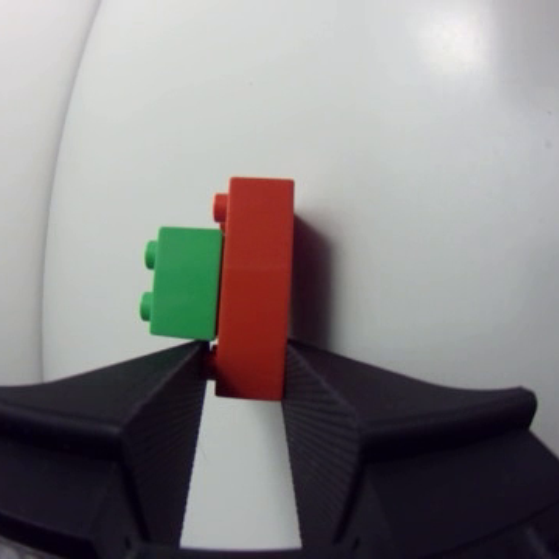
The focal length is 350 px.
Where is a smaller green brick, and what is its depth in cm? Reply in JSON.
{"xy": [179, 308], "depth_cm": 11.3}
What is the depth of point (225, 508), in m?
0.141
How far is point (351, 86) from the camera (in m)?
0.109
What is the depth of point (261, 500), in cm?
12.4
